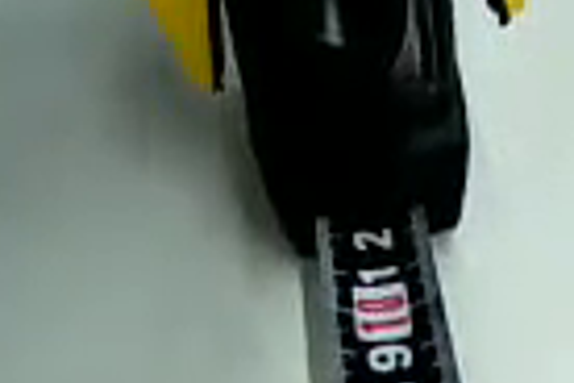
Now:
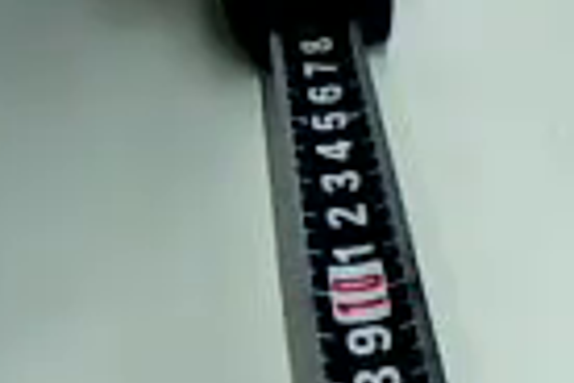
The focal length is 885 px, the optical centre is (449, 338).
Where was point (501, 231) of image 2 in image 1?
out of view
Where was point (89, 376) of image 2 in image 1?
out of view
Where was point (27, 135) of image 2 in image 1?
[31, 303]
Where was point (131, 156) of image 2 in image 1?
[150, 351]
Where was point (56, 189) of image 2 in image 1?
out of view
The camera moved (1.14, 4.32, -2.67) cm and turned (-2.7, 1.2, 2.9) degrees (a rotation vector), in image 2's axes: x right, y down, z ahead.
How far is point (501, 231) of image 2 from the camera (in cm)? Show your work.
In image 1: out of view, so can't triangulate
Estimated depth ≈ 18.7 cm
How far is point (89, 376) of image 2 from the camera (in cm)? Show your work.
In image 1: out of view, so can't triangulate
Estimated depth ≈ 17.3 cm
